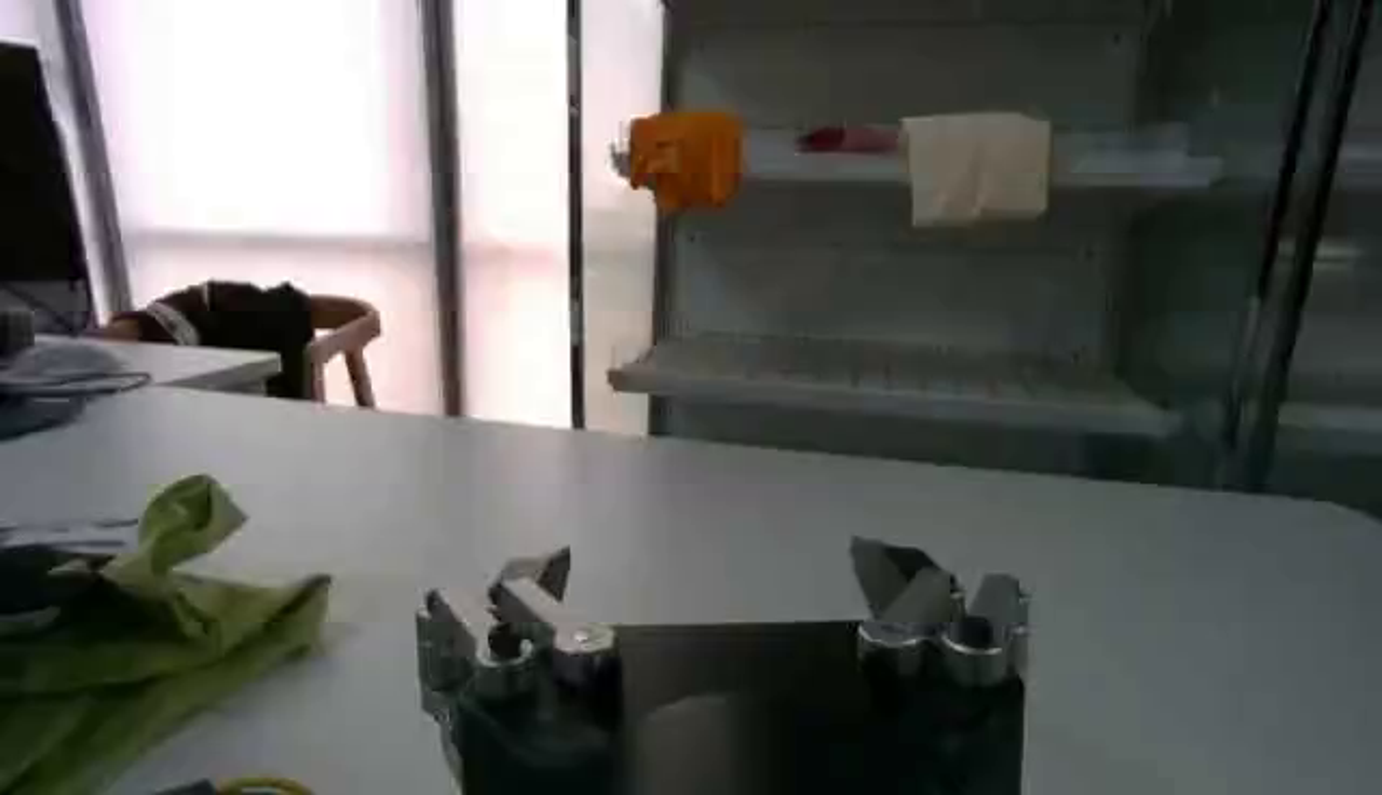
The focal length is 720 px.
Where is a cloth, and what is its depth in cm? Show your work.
Pixel: (981, 152)
Edges: (910, 173), (1048, 165)
Size in the image = √((1048 − 910)² + (173 − 165)²) = 138 px
True size ≈ 19.3 cm
Depth = focal length × true size ÷ size in the image = 720 × 19.3 ÷ 138 = 100.7 cm
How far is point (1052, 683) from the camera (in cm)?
32.9
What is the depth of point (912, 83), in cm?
139.2
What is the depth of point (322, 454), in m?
0.608
